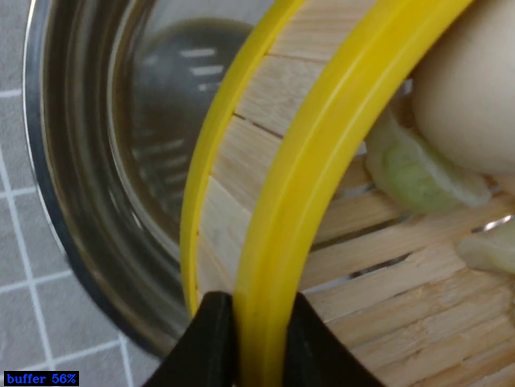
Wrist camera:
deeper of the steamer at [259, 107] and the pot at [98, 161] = pot
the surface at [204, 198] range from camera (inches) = 4.8
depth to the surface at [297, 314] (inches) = 3.6
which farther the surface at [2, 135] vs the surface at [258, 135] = surface at [2, 135]
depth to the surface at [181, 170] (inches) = 9.5
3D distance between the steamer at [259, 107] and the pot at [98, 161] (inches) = 5.4
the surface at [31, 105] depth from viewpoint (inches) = 7.9
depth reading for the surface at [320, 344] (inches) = 3.2
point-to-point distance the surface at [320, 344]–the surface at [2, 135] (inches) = 6.9
